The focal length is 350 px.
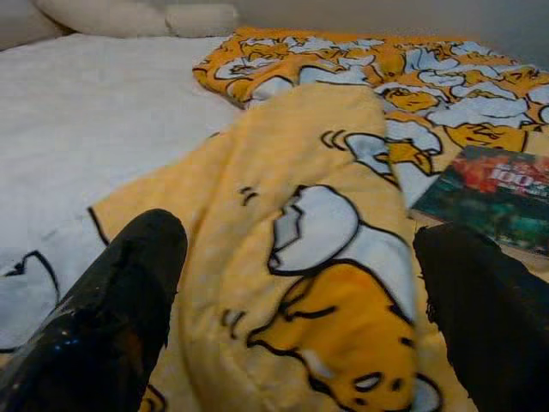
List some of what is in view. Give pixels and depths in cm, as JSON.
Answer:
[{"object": "dark book", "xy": [492, 196], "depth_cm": 41.4}]

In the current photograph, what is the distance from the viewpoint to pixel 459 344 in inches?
3.18

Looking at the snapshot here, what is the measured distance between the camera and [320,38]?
1192 millimetres

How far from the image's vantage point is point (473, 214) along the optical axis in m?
0.39

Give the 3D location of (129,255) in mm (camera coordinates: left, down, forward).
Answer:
(32, 11, 76)

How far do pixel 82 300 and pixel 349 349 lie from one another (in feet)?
0.90

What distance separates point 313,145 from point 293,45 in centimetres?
78.7

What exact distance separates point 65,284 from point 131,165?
20.5 cm

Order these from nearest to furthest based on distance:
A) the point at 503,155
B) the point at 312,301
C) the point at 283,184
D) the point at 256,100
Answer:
the point at 312,301
the point at 283,184
the point at 503,155
the point at 256,100

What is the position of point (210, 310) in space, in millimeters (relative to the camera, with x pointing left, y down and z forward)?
(61, 103, 340)

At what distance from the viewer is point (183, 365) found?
0.34 metres

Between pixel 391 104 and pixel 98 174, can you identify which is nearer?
pixel 98 174

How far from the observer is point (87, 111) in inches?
27.50

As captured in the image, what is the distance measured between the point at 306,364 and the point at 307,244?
0.11 metres

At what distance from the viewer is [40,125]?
0.65m

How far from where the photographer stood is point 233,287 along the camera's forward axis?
344mm

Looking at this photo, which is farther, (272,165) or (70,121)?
(70,121)

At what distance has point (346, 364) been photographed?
0.30m
